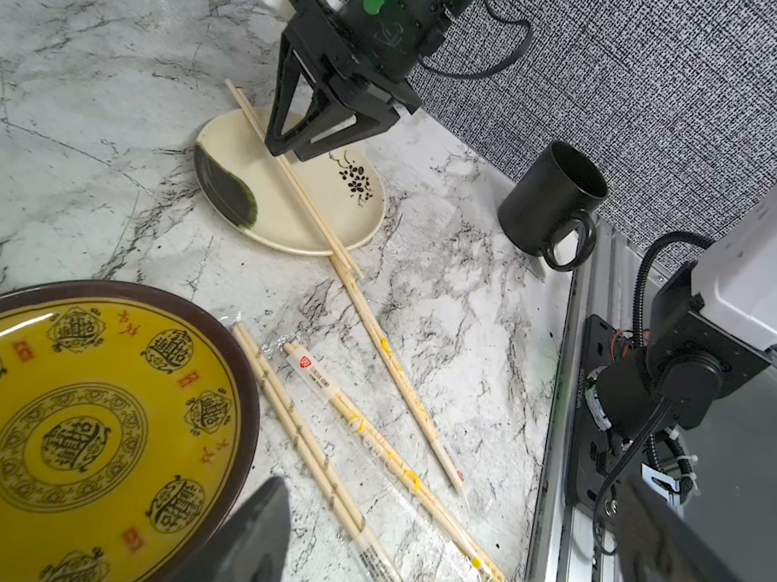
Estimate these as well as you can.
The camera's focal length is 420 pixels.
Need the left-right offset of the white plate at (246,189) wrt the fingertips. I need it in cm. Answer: 15.0 centimeters to the left
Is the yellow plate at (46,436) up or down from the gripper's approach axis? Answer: down
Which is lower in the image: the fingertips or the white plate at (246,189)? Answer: the fingertips
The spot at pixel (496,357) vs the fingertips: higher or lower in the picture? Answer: higher
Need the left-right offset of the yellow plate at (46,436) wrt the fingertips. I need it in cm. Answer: 17.9 centimeters to the left
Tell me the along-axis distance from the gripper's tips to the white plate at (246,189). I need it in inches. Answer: 9.5 inches
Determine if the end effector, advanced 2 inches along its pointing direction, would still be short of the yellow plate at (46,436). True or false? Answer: true
